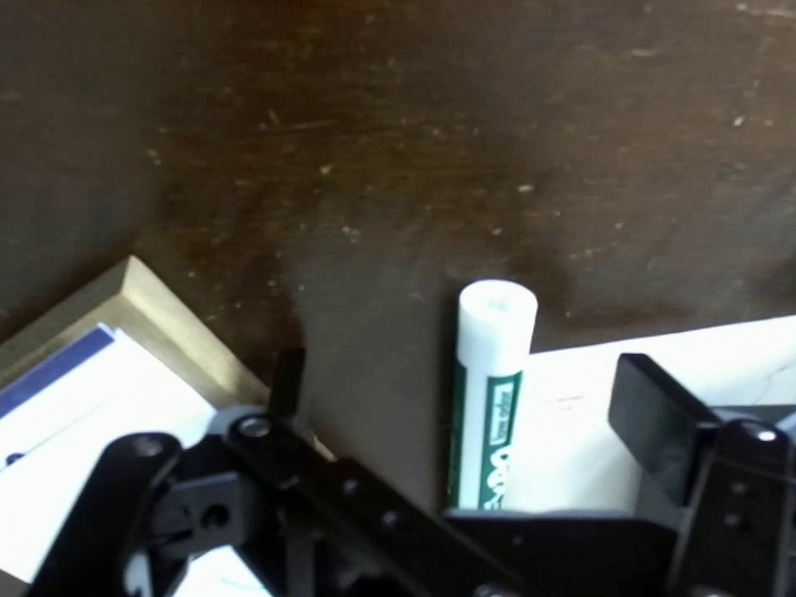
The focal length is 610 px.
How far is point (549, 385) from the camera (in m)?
0.179
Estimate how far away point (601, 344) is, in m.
0.181
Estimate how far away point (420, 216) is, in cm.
14.9
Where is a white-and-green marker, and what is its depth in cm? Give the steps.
Position in the image: (496, 365)
Edge pixels: (453, 393), (518, 397)
Size in the image = sqrt((518 - 453)^2 + (397 - 393)^2) = 65 px
Actual size ≈ 1.7 cm
Distance from the camera = focal length * actual size / size in the image = 610 * 1.7 / 65 = 16.0 cm
